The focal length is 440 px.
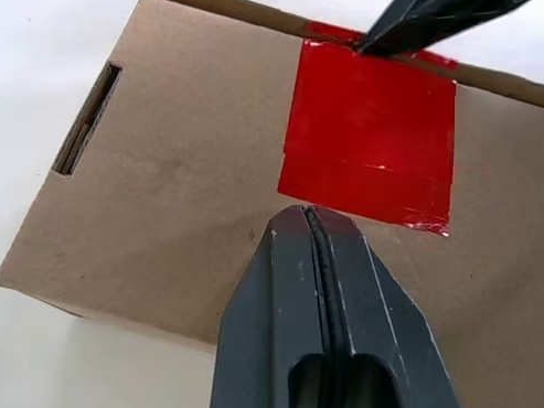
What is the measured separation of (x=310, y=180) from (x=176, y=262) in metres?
0.038

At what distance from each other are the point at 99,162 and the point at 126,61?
0.097 feet

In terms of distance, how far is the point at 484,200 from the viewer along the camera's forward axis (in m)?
0.110

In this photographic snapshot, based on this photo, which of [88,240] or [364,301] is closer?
[364,301]

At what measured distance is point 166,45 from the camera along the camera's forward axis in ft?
0.376

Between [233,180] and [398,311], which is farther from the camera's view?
[233,180]

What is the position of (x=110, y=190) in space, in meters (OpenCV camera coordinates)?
(-0.037, -0.003, 0.099)

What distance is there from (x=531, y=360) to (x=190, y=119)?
96mm

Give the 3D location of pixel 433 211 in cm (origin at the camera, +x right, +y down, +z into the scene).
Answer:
(4.0, 0.2, 10.8)

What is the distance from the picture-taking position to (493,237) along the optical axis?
0.348 feet

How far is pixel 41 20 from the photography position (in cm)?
18.1

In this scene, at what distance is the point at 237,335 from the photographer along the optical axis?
0.061 meters

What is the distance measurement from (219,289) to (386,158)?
0.177 feet

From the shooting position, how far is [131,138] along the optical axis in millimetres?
105

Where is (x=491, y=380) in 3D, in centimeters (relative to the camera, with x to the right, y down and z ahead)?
(4.7, 3.8, 9.4)

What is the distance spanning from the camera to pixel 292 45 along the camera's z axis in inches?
4.74

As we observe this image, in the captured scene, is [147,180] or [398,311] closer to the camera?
[398,311]

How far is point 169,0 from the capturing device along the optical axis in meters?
0.120

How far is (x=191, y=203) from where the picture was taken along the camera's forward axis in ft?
0.332

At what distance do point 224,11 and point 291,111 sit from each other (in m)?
0.039

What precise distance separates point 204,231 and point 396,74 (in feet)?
0.229
